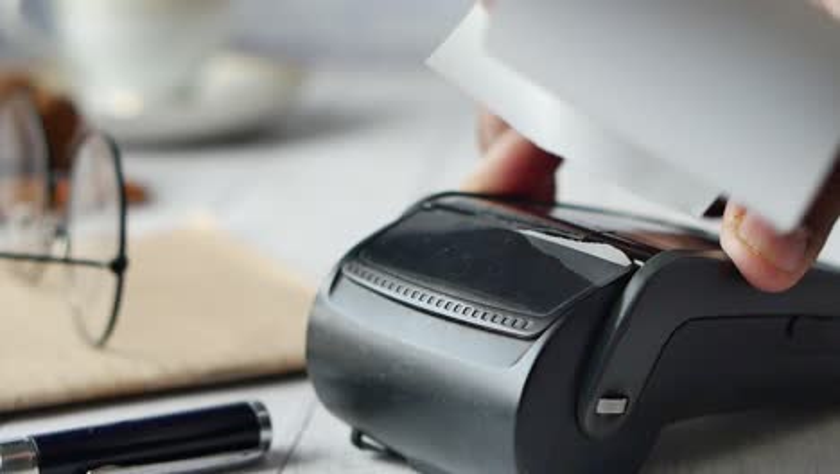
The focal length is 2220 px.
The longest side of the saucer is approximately 13 cm.
